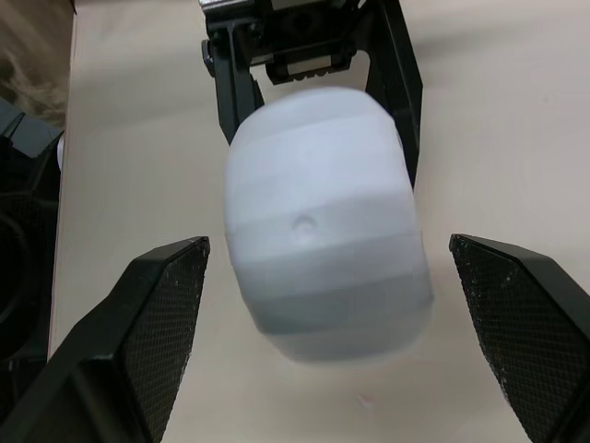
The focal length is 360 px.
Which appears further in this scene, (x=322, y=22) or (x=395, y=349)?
(x=322, y=22)

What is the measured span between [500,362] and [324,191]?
5.4 cm

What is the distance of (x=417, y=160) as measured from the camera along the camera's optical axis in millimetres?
116

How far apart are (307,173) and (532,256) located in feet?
0.17

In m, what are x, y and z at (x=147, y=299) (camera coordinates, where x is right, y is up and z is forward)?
(-0.027, -0.013, 0.064)

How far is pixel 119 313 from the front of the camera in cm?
6.1

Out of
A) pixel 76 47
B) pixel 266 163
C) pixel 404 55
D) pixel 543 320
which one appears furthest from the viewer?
pixel 76 47

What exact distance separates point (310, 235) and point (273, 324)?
0.02 metres

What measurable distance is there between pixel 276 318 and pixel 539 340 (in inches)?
2.06

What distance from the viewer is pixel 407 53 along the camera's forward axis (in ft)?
0.39

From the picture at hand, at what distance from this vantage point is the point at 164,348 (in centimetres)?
6.9

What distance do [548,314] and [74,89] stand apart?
26.6 centimetres

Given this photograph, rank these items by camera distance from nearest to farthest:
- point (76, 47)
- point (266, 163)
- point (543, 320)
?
point (543, 320), point (266, 163), point (76, 47)

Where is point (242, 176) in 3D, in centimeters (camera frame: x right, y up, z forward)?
(-1.4, 1.2, 8.9)

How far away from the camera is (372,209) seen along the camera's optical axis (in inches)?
3.10

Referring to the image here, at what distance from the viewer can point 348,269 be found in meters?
0.08

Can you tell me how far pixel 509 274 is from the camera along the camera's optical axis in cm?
7.5

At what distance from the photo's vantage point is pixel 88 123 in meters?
0.22

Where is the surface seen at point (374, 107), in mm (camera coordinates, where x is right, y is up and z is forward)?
(20, 30, 92)

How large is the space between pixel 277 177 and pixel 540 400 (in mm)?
69

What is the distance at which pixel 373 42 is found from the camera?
128mm

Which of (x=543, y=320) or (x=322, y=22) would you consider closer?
(x=543, y=320)
